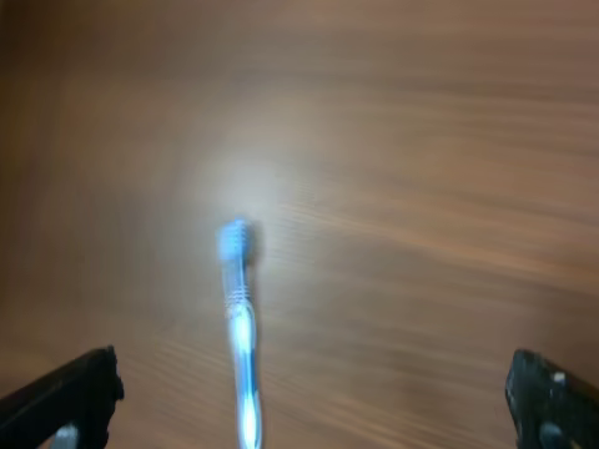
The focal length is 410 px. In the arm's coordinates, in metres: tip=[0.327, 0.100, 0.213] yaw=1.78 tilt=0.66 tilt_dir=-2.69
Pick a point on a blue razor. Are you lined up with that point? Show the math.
Blue razor: at (235, 232)
Spot straight below the gripper: (365, 322)
Error right in the picture ≈ -0.107 m
Error up in the picture ≈ 0.072 m
Picture right, in the arm's axes = (cos(yaw), sin(yaw)) = (cos(1.78), sin(1.78)) = (-0.208, 0.978)
Picture up, in the arm's axes = (-sin(yaw), cos(yaw)) = (-0.978, -0.208)
Move = error right × picture right + error up × picture up = -0.107 × (-0.208, 0.978) + 0.072 × (-0.978, -0.208) = (-0.048, -0.120) m
New position = tip + move = (0.327, 0.100) + (-0.048, -0.120) = (0.279, -0.020) m
Length of the move = √((-0.048)² + (-0.120)²) = 0.129 m
Lined up (within 0.02 m)? 0.129 ≥ 0.02, so no
